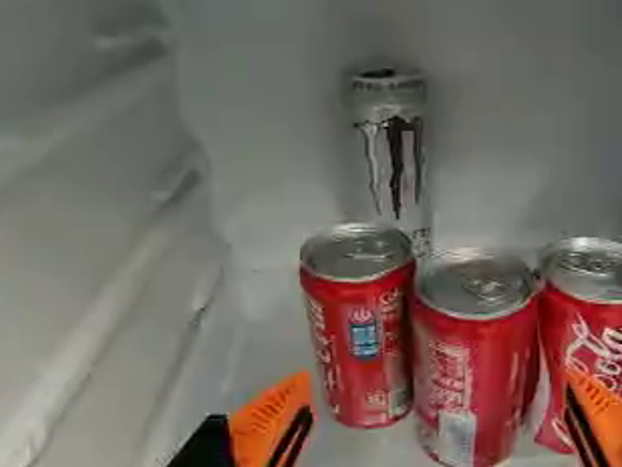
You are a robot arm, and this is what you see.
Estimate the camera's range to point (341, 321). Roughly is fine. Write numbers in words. Two hundred twenty-seven millimetres.
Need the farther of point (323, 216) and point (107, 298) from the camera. Point (323, 216).
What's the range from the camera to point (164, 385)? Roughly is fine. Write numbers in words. Three hundred nine millimetres.
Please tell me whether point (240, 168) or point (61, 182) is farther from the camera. Point (240, 168).
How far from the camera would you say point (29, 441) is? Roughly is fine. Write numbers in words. One hundred ninety-seven millimetres.
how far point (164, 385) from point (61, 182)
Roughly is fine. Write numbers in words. One hundred thirty millimetres.
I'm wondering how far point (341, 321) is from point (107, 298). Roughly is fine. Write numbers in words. One hundred eighteen millimetres.
